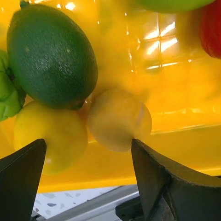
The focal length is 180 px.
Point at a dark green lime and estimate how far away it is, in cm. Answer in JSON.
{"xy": [52, 55], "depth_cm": 12.0}
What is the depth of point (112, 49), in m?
0.17
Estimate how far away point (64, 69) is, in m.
0.13
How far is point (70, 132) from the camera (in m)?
0.17
